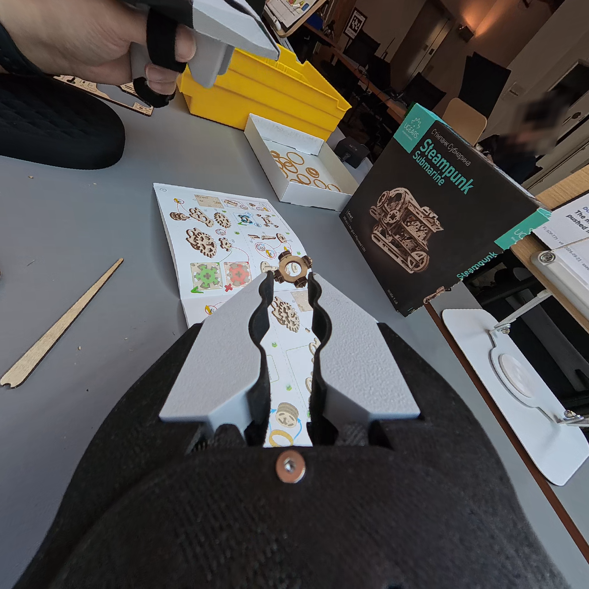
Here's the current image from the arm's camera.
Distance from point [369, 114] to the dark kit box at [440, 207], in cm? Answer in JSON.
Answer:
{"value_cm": 262.3}
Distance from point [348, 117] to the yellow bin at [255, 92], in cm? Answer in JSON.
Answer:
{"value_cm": 425.7}
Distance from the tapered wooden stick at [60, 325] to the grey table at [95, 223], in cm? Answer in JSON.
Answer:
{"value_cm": 9.9}
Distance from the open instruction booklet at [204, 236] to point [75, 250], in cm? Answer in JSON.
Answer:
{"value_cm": 9.6}
